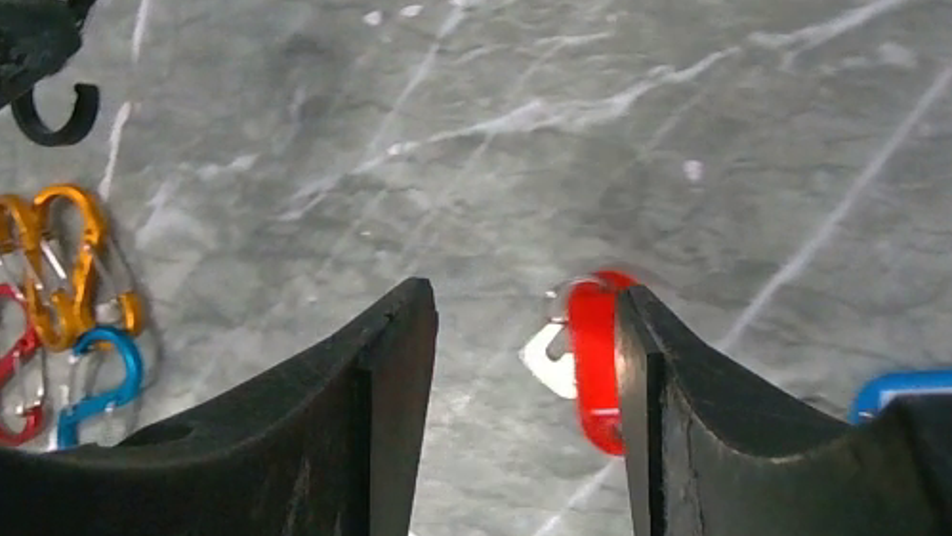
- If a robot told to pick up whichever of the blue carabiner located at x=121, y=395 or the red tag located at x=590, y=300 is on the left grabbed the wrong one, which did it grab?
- the red tag
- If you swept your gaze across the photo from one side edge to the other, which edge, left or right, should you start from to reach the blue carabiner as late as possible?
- right
